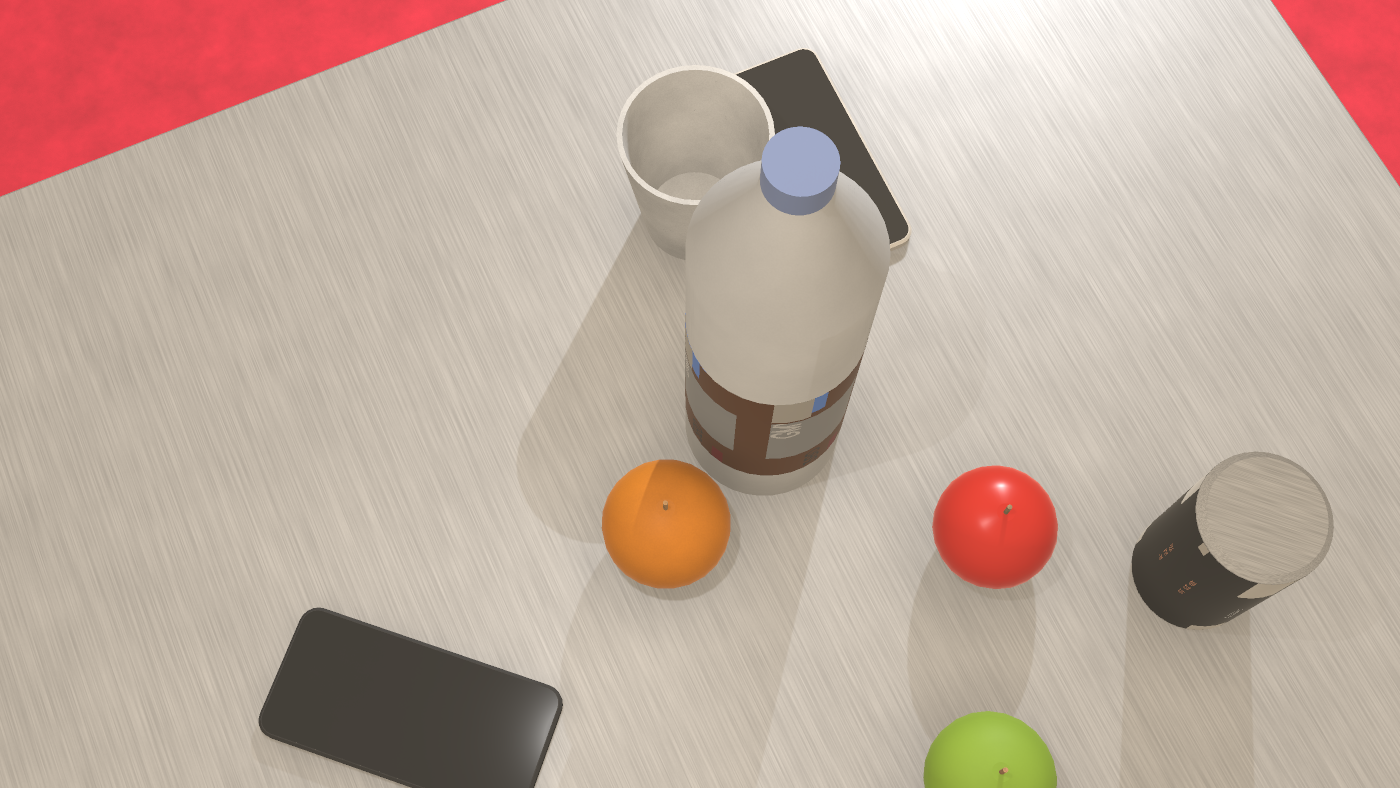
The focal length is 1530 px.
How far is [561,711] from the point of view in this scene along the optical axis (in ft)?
2.69

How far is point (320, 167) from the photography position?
0.93 metres

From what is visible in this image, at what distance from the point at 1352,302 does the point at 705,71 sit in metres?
0.41

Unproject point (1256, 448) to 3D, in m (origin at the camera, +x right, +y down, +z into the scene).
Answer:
(0.317, 0.031, 0.875)

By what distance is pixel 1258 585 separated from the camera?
732mm

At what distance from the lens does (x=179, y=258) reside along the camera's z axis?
2.979 feet

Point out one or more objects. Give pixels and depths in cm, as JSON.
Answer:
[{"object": "cup", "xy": [687, 143], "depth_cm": 90.0}, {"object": "can", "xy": [1232, 541], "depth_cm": 73.0}]

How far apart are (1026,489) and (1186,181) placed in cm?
25.1

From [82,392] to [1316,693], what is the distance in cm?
70.7

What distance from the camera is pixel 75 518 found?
85.4cm

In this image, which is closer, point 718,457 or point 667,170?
point 718,457

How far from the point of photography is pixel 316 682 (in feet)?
2.68

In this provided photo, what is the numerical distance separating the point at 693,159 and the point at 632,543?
0.25 m

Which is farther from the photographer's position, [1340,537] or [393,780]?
[1340,537]

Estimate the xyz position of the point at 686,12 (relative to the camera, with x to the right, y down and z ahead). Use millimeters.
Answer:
(-9, -241, 968)

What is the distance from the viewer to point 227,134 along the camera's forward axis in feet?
3.07

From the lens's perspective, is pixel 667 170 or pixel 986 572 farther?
pixel 667 170

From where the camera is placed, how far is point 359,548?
85.0 cm
